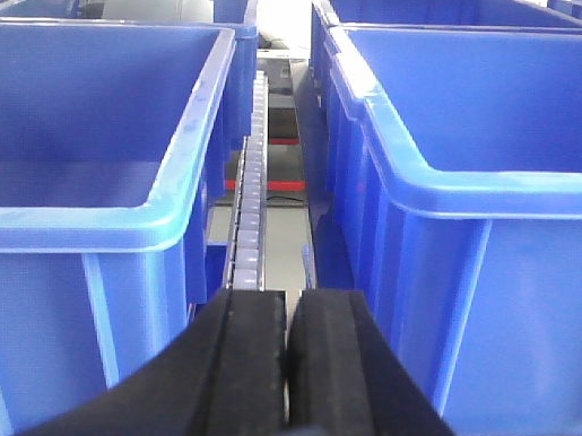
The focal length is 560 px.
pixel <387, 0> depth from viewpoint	1083 mm.
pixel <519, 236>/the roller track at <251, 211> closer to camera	Pixel <519, 236>.
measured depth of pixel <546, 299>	286 mm.
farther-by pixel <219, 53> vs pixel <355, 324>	392 mm.
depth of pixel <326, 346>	91 mm.
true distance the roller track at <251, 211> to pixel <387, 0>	666 mm.
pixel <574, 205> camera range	248 mm.
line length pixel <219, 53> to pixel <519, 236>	325 mm.
